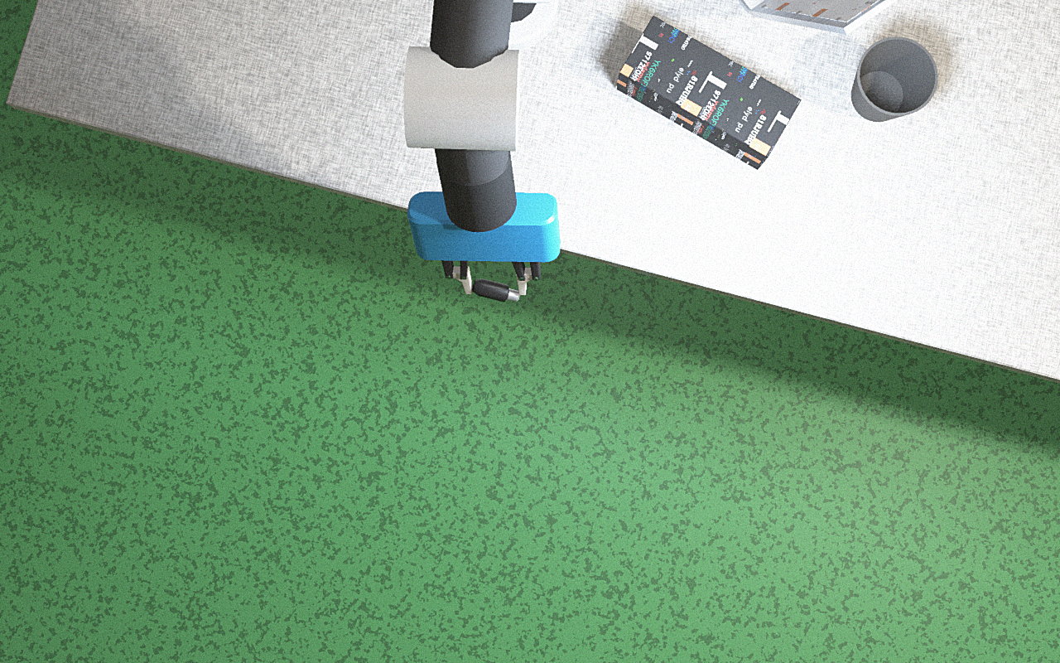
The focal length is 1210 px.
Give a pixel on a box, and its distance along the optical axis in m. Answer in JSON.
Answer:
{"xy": [706, 93], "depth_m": 1.336}

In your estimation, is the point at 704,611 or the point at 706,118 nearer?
the point at 706,118

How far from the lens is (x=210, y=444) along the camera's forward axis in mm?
2252

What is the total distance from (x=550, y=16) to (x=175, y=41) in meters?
0.437

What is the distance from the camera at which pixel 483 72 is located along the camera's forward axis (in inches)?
39.23

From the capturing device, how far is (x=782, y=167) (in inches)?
54.90

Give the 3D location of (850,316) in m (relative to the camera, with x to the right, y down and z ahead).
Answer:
(0.365, -0.017, 1.379)

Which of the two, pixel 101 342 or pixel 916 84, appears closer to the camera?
pixel 916 84

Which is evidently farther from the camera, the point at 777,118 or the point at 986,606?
the point at 986,606

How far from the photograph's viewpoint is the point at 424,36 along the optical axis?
1409 millimetres

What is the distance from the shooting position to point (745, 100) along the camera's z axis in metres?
1.335

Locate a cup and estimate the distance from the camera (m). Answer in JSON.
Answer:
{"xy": [893, 79], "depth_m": 1.400}

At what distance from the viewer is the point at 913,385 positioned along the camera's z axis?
2.262 metres

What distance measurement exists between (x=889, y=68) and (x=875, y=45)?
7.0 cm

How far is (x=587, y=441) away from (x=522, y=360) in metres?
0.193

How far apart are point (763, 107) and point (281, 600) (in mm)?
1361

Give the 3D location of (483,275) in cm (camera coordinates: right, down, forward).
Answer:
(-8.8, -10.5, 228.1)

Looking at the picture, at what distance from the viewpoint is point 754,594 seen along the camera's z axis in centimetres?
222.7

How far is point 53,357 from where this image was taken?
2.267 metres
